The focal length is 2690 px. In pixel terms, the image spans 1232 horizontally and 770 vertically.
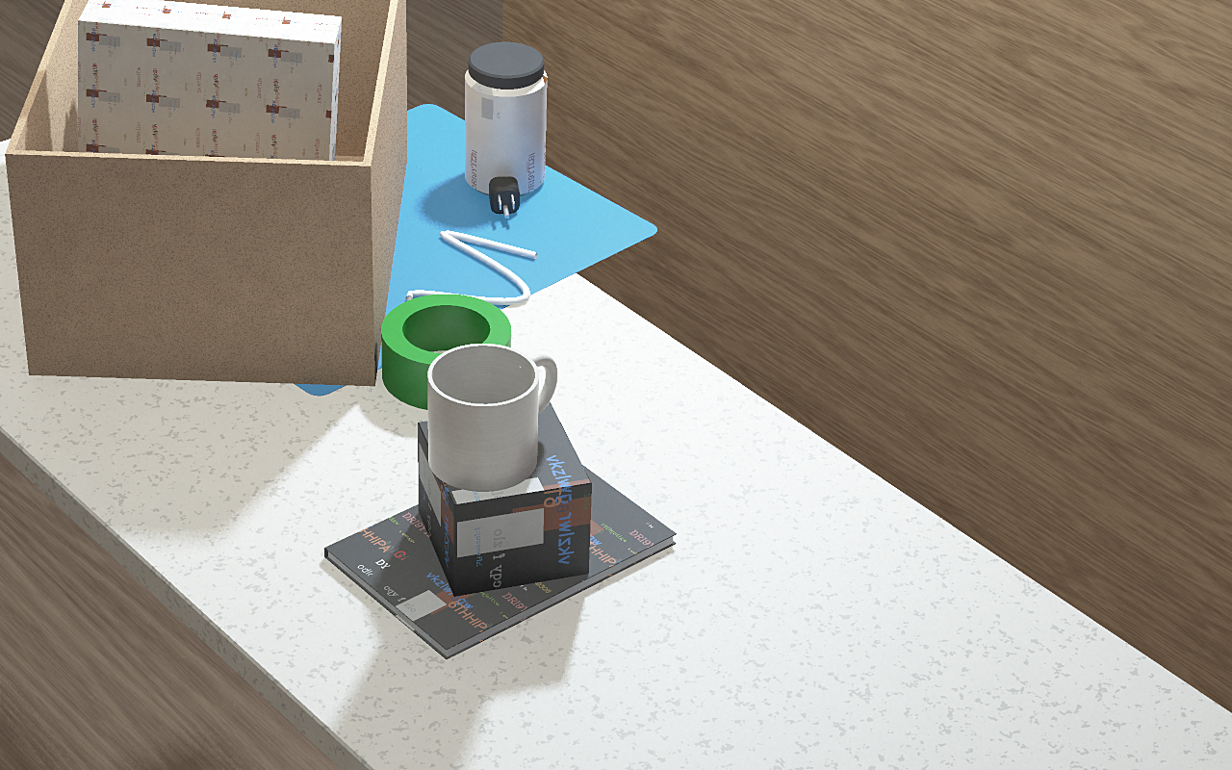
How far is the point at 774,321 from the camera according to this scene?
2.858 meters

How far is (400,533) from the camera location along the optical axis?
2.147 meters

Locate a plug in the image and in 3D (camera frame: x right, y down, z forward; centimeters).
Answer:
(504, 195), at (-10.6, -18.1, 256.5)

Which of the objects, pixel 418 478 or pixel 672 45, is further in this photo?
pixel 672 45

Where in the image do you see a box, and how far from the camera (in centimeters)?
(207, 81), 229.2 centimeters

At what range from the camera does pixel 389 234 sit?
2.444m

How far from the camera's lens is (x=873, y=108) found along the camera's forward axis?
261.6 centimetres

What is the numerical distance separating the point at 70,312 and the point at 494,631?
1.652 feet

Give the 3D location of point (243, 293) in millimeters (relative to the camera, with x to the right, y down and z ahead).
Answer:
(-316, -78, 2280)

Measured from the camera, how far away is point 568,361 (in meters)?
2.376

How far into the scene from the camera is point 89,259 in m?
2.262

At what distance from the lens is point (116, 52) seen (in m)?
2.280

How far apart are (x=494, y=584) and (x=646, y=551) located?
5.27 inches

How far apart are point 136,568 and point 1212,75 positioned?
983 mm

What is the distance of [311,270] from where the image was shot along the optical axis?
226.6 cm

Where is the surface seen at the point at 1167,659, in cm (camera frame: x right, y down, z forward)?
(52.7, 26.2, 256.4)

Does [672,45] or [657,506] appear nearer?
[657,506]

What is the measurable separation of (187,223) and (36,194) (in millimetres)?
126

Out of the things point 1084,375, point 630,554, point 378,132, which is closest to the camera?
point 630,554
